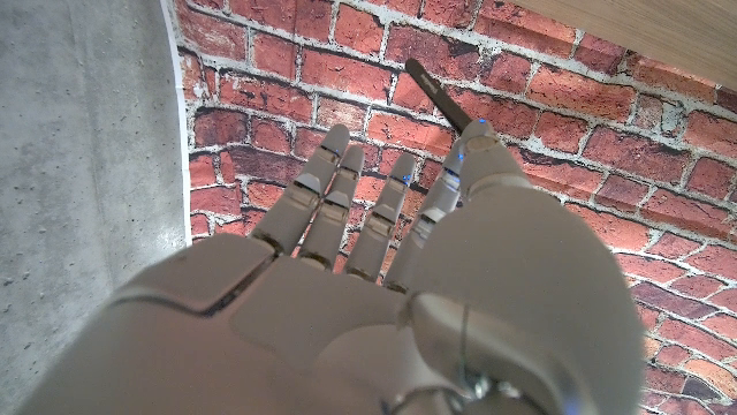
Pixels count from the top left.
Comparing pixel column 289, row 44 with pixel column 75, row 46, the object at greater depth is pixel column 289, row 44.
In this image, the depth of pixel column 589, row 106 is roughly 47.4 centimeters.
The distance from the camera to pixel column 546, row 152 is 49.5 centimeters.
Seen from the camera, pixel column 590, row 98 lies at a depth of 47.3 centimeters.
